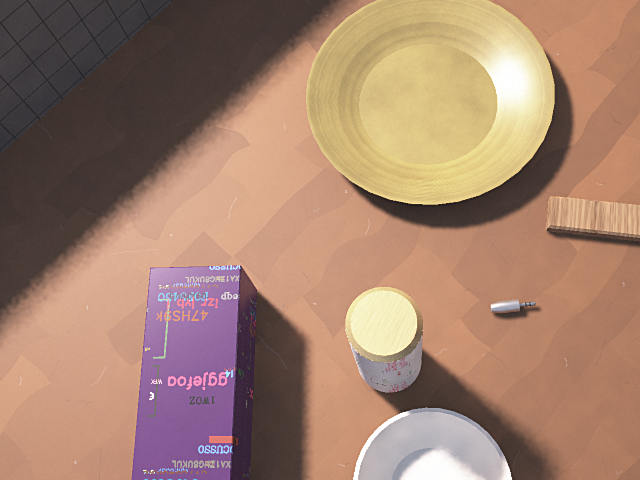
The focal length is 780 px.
Q: Straight-line distance, the plug at (x=509, y=306) to the plate at (x=430, y=98) (cm)? Answer in a sentence.
A: I get 21.2 cm.
Q: Can you tell how far the can at (x=386, y=338) is from the camera (cm)? Answer in a sentence.
A: The depth is 52.3 cm.
Q: Based on this photo, what's the distance between the point at (x=97, y=424) and the can at (x=386, y=338) (cm)? Tell me briefly.
A: Roughly 28.6 cm.
Q: Length of the straight line joining the point at (x=579, y=200) and the point at (x=373, y=28) (cm)? Tell me briefly.
A: approx 25.4 cm
Q: Quick one: depth of the point at (x=97, y=424) (cm)? Tell me briefly.
A: Depth: 66.1 cm.
Q: What's the extra depth of the plate at (x=430, y=98) beyond the point at (x=591, y=475) (cm)? Tell me briefly.
A: 12.4 cm behind.
